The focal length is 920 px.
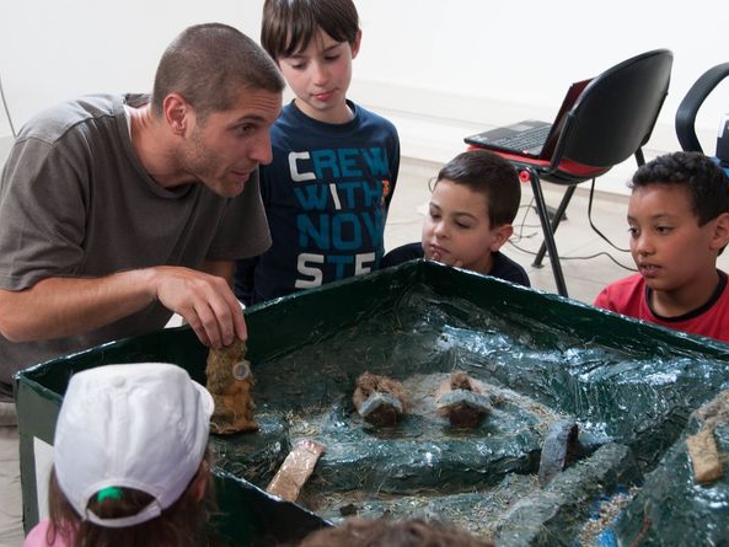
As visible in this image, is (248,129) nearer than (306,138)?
Yes

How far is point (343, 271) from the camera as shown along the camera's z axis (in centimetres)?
223

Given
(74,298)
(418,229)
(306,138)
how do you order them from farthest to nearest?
(418,229) > (306,138) > (74,298)

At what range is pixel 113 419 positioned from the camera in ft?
3.43

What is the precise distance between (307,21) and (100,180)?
688mm

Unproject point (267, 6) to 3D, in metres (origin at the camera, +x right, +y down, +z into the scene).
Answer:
(-0.23, -0.63, 2.18)

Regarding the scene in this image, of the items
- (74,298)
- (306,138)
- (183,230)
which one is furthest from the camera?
(306,138)

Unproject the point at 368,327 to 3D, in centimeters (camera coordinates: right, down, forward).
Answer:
(1, 12, 203)

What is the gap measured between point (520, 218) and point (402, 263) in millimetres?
2945

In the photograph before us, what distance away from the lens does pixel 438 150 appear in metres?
5.68

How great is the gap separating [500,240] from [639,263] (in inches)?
14.4

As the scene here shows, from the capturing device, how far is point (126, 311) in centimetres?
160

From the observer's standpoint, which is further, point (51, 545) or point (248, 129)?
point (248, 129)

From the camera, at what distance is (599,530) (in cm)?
141

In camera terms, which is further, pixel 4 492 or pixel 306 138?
pixel 306 138

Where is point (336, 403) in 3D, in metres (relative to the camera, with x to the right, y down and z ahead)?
(-0.06, 0.26, 1.81)

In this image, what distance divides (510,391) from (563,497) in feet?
1.60

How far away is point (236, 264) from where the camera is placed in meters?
2.26

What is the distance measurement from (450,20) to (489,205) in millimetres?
3484

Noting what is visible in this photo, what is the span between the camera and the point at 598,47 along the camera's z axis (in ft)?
16.4

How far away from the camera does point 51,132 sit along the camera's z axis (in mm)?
1618

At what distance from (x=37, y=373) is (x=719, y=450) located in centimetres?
107

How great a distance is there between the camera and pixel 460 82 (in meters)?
5.55
